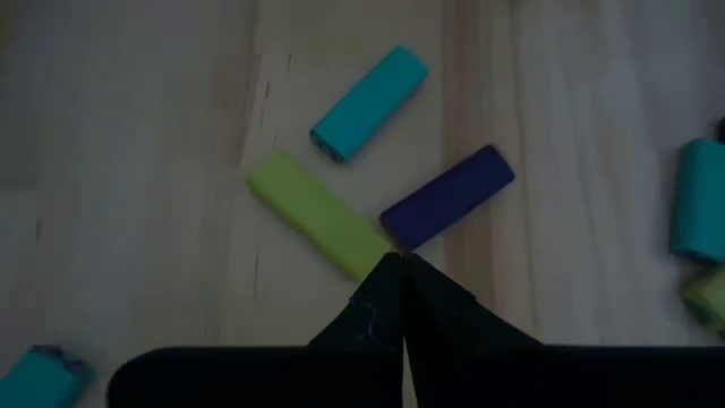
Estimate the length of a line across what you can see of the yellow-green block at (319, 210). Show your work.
Real span: about 2.4 cm
Edge pixels: (300, 232), (333, 195)
Span in pixels = sqrt((333 - 300)^2 + (232 - 195)^2) = 50 px
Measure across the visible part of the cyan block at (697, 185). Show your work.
Real span: about 7.5 cm
Edge pixels: (697, 139), (697, 260)
Span in pixels = 260 - 139 = 121 px
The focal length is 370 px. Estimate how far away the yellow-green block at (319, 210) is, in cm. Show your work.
Depth = focal length * real span / span in pixels = 370 * 2.4 / 50 = 17.8 cm
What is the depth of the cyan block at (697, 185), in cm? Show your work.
Depth = focal length * real span / span in pixels = 370 * 7.5 / 121 = 22.9 cm
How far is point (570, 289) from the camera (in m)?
0.201
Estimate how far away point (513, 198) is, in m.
0.210
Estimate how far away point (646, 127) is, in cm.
23.7
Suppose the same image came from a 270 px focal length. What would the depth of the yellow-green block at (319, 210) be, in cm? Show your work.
Depth = focal length * real span / span in pixels = 270 * 2.4 / 50 = 13.0 cm
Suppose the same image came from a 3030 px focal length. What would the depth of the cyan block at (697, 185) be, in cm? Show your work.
Depth = focal length * real span / span in pixels = 3030 * 7.5 / 121 = 187.8 cm
